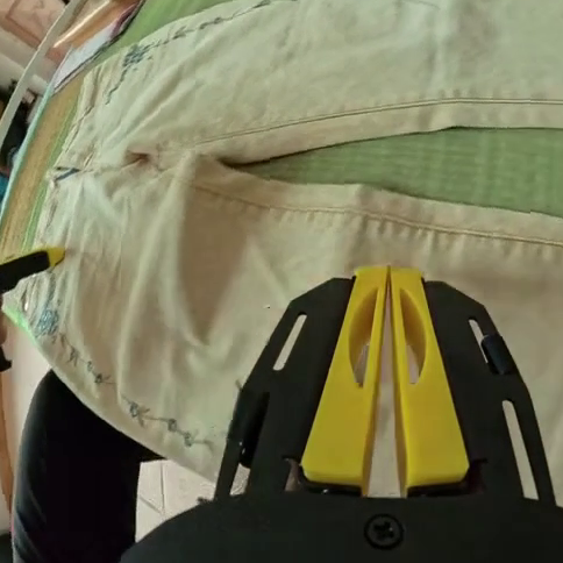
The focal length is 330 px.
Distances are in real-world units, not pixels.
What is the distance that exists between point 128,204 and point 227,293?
16.4 cm

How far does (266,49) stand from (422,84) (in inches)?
6.25

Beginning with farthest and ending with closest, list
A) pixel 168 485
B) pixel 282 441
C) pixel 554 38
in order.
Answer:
pixel 168 485 → pixel 554 38 → pixel 282 441

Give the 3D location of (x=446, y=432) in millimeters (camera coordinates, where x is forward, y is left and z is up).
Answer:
(59, -33, -33)

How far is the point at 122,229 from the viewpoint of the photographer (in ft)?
1.034

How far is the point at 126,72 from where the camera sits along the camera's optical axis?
0.404 meters

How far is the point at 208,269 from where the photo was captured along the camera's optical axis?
0.244 meters

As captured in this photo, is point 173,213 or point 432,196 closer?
point 432,196

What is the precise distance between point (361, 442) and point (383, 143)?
186mm

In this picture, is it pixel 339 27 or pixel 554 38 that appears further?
pixel 339 27

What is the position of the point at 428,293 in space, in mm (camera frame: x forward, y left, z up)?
(94, -45, -4)

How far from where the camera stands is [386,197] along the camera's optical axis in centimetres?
18.6

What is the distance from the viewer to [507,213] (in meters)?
0.147

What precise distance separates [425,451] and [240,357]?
6.93 inches

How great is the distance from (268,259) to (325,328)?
0.136 metres

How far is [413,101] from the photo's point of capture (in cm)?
18.3

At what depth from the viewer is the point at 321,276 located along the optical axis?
200 millimetres

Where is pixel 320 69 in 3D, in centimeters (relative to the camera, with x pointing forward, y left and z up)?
(22.6, -2.0, 16.4)

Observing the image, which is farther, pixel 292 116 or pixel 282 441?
pixel 292 116

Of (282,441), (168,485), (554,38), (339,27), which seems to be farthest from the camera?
(168,485)

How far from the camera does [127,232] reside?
310 millimetres

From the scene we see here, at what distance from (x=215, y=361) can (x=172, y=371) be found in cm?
4.7

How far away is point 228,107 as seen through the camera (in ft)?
0.863
